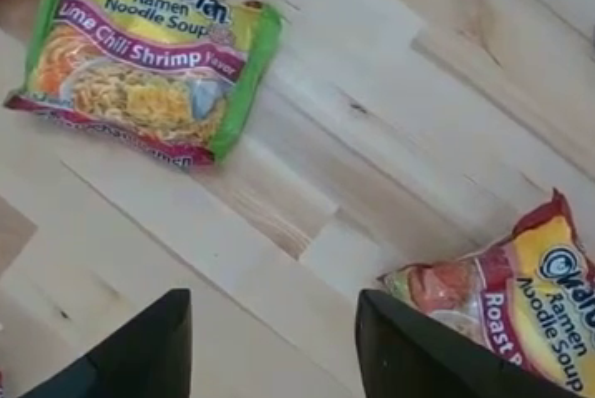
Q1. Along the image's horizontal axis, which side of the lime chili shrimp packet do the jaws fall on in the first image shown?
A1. right

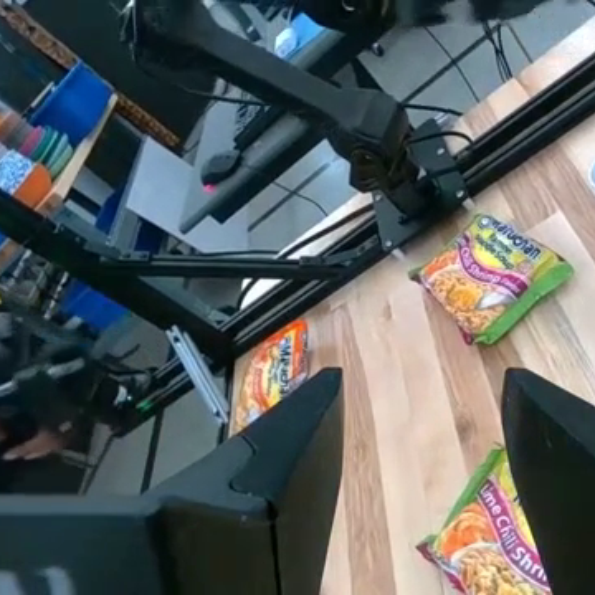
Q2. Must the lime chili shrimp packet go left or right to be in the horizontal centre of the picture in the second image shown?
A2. left

